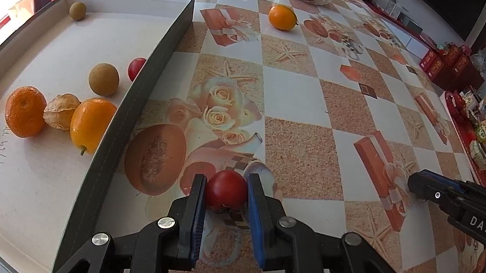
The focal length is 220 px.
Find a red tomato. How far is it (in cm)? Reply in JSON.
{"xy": [226, 192], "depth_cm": 11.0}
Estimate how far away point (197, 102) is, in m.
0.169
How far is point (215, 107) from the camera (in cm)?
16.9
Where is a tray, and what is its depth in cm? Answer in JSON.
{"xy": [59, 218], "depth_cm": 9.7}
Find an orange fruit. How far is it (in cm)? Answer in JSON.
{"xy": [91, 119], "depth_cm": 11.0}
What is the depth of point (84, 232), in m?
0.089
